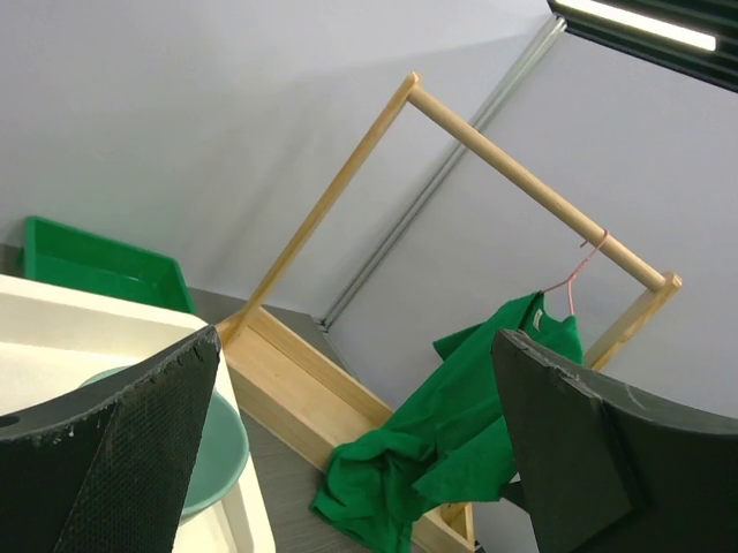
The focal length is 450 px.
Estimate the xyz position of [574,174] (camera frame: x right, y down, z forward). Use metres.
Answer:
(0.440, -0.225, 0.968)

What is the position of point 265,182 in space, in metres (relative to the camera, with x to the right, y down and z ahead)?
(-0.208, -0.192, 0.901)

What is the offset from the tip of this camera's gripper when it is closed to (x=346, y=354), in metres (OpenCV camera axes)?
(-0.060, 0.185, 1.073)

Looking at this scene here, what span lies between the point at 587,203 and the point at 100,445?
101.2cm

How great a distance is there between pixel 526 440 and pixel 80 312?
273 mm

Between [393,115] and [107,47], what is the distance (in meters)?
0.417

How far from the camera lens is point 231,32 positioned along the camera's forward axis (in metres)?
0.699

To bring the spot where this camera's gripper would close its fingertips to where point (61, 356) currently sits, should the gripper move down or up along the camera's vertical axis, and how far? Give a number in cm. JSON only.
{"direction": "down", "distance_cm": 2.6}

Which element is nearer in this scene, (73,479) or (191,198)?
(73,479)

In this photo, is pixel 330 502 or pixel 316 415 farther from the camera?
pixel 316 415

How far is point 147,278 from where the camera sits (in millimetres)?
840

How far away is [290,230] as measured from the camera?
3.334 ft

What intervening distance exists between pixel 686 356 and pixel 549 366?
844 millimetres

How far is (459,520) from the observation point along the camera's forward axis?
0.797 m

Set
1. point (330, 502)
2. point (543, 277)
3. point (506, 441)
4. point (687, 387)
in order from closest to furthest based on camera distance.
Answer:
point (506, 441), point (330, 502), point (687, 387), point (543, 277)

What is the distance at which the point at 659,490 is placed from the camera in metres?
0.067

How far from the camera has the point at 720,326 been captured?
75.4 cm

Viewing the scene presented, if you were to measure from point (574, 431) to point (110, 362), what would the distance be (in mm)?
274

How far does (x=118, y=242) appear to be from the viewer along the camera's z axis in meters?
0.784

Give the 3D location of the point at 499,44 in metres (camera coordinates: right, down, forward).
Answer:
(0.297, -0.538, 1.028)

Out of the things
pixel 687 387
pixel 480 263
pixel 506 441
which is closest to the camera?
pixel 506 441

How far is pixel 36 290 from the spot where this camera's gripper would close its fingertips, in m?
0.229

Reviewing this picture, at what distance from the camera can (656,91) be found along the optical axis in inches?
35.67

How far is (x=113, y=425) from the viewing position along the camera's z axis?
8.3cm

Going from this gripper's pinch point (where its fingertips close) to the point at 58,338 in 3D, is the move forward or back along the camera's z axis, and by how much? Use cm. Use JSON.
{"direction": "forward", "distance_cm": 11.1}

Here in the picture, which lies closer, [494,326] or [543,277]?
[494,326]

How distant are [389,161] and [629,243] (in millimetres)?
534
